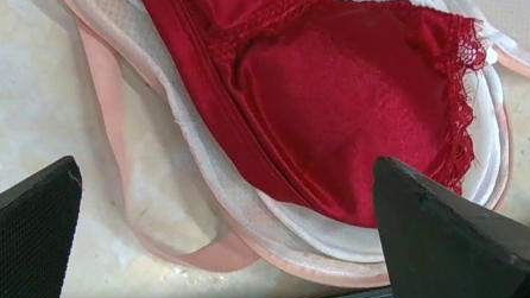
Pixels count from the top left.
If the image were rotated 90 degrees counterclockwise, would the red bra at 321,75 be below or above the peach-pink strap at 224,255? above
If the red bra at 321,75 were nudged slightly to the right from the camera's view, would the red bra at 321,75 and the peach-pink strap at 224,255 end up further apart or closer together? further apart
